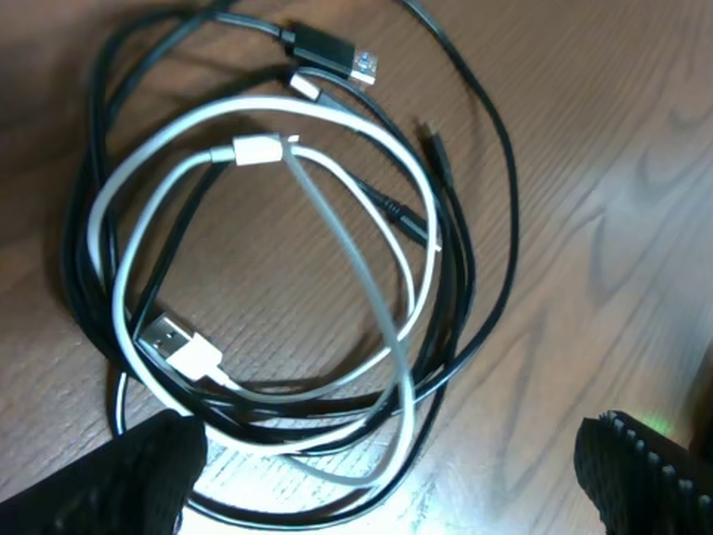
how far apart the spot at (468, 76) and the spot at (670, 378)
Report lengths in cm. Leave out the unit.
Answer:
26.8
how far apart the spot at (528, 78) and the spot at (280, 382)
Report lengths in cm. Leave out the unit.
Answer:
22.0
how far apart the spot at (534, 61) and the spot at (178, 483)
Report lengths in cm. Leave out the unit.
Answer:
28.3
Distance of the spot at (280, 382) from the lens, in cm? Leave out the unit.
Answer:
19.6
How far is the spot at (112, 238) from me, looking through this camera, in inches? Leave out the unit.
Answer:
6.5
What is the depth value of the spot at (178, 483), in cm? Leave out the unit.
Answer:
9.9
